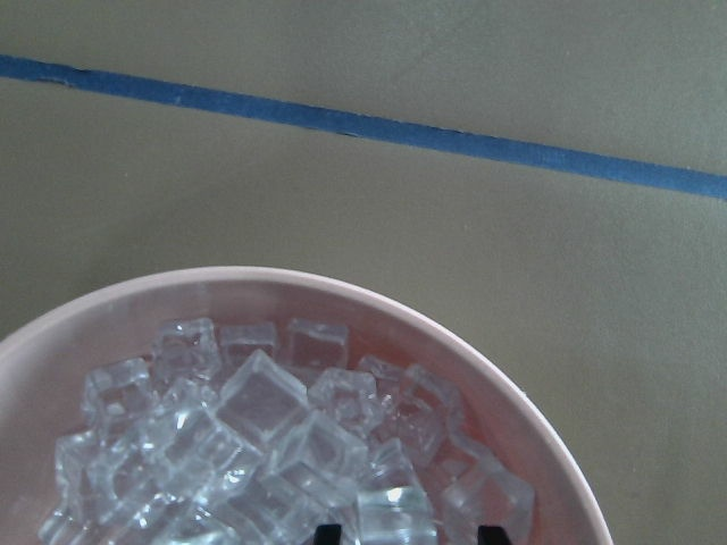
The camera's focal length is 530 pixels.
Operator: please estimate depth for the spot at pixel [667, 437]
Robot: roughly 23.1 centimetres
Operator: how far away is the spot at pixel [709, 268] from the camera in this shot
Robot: roughly 23.3 centimetres
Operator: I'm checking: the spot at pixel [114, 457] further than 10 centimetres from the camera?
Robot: yes
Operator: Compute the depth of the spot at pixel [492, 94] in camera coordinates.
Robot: roughly 23.4 centimetres
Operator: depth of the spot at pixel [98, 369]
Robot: roughly 17.9 centimetres
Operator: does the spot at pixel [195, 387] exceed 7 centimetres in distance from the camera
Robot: yes
